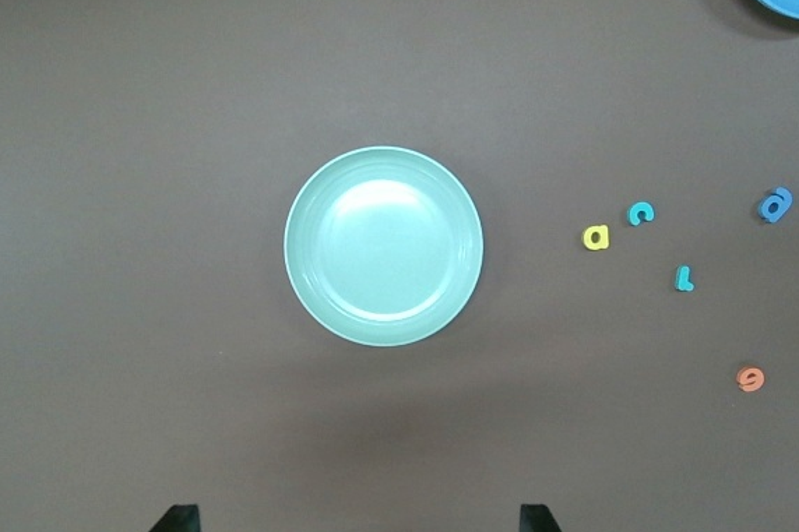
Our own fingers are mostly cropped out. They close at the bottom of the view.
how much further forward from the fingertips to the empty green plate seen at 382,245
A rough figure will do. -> 40cm
